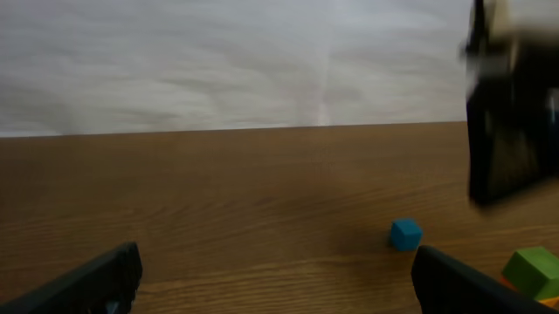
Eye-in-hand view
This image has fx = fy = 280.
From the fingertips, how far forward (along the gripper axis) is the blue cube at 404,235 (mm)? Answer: 197 millimetres
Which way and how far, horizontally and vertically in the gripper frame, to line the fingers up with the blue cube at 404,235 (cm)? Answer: 14.3 centimetres to the right; 15.7 centimetres down
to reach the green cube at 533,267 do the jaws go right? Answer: Yes
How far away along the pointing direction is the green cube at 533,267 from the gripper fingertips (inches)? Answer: 3.6 inches
